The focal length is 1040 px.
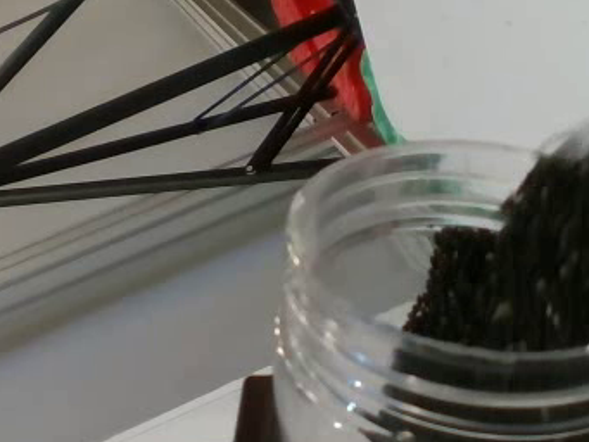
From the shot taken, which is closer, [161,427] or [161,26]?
[161,427]

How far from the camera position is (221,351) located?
3.444ft

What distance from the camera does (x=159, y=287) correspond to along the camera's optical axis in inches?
46.82

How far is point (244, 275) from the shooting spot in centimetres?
115.6

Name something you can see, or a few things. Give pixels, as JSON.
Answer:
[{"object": "jar", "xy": [482, 346]}]

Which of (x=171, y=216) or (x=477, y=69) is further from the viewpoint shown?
(x=171, y=216)

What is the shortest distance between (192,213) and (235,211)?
0.169 feet

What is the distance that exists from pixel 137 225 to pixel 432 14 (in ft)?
1.888

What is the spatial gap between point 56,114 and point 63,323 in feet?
2.175

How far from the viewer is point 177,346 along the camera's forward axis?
3.547 ft

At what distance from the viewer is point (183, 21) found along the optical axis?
1978 mm

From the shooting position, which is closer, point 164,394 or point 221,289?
point 164,394

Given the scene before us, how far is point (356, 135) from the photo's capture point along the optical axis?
3.900 ft

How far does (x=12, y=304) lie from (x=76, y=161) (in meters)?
0.233

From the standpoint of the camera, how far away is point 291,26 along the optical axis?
100.1cm

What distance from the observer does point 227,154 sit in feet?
4.416

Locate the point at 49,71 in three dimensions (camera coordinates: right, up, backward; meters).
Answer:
(-0.460, 0.281, -1.947)

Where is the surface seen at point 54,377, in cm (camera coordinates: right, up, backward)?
(-25.5, -16.7, -109.6)
